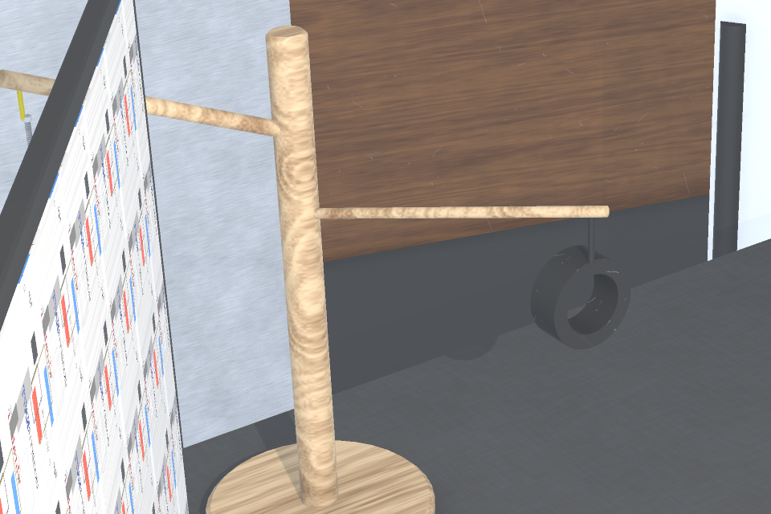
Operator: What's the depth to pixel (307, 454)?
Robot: 1.04 m.
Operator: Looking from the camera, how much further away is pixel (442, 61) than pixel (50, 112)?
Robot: 2.71 m.
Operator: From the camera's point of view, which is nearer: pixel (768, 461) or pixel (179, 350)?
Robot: Pixel (768, 461).
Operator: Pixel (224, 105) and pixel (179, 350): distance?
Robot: 0.33 m.
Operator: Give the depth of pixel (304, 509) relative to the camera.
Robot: 1.06 m.
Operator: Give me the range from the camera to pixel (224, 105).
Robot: 2.36 m.
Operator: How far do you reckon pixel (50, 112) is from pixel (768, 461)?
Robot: 0.65 m.
